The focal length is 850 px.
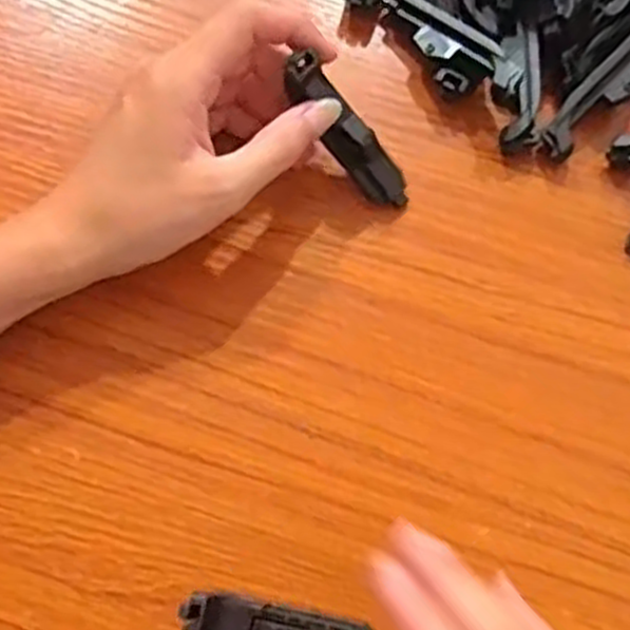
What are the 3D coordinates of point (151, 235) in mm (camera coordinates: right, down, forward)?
(-59, -29, 309)

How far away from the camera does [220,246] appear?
1.158 ft

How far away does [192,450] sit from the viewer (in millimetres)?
333

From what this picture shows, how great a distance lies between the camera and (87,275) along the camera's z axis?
1.023 feet

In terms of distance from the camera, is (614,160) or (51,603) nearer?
(51,603)

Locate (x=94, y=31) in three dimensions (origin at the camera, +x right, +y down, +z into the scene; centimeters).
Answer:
(-9.8, -12.6, 37.9)

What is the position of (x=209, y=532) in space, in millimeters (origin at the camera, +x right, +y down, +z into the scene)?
(-41, 84, 325)

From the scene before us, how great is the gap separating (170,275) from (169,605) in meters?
0.130

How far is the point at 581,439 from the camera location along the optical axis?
33.7 centimetres

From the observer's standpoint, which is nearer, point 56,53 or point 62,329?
point 62,329

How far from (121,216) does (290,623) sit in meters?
0.156

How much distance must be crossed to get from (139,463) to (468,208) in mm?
172

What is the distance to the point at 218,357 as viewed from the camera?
342mm

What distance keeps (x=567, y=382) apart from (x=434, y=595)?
12.5 centimetres

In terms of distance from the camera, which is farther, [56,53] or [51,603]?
[56,53]

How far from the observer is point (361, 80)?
14.54 inches

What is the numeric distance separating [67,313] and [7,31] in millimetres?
136

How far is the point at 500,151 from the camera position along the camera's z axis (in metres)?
0.369

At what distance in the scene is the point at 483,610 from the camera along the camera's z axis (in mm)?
259

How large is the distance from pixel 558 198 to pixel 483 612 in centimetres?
18.4

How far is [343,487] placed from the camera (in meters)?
0.329
